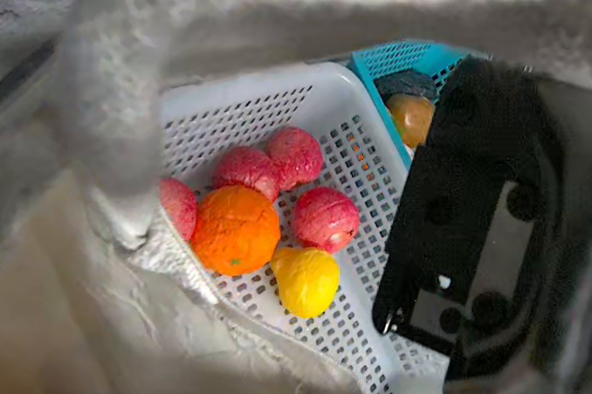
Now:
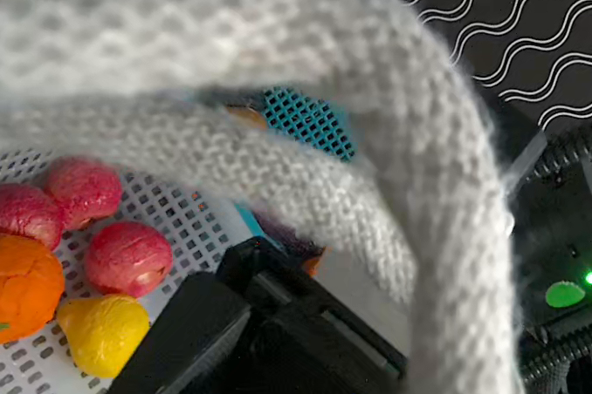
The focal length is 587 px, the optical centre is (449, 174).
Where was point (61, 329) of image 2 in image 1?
[273, 272]
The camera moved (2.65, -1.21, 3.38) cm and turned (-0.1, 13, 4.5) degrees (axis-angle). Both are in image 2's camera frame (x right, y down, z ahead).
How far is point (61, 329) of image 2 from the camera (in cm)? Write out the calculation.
Same point in image 1: (273, 272)
Lens distortion: small, but non-square pixels can throw off triangulation
Depth ≈ 41.4 cm
